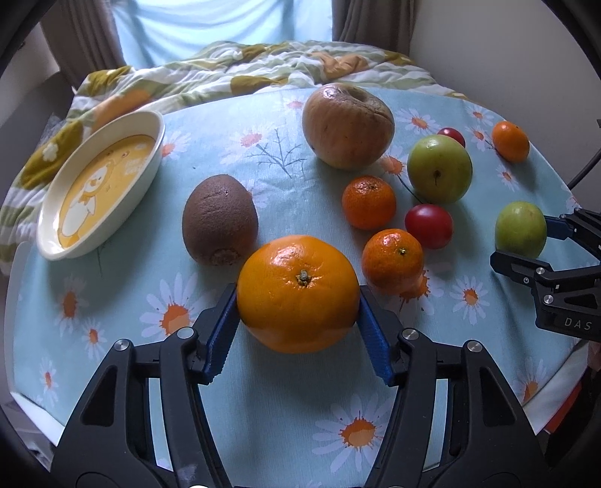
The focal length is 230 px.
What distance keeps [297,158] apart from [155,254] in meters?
0.14

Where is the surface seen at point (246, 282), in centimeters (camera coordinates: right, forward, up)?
(-2.2, 9.5, -2.2)

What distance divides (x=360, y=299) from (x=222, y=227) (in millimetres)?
80

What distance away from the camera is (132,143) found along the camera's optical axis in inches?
8.38

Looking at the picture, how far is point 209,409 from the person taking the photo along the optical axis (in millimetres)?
96

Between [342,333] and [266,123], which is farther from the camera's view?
[266,123]

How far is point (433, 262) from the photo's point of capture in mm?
139

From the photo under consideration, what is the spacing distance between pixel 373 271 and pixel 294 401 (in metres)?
0.08

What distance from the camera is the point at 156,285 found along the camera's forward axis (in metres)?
0.14

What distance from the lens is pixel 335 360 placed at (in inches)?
4.42

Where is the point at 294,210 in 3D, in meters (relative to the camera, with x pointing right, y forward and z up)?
(-0.003, 0.164, 0.014)

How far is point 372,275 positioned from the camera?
118 mm

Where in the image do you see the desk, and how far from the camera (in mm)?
[225,158], 195 mm

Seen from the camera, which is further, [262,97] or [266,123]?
[262,97]

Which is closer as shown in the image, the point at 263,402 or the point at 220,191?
the point at 263,402

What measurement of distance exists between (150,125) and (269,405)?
0.922 ft

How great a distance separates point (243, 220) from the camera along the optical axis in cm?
12.8

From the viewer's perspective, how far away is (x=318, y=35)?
3.446 feet

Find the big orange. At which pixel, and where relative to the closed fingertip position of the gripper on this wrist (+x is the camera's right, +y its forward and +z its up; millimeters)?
(298,294), offset (0, -45, 10)
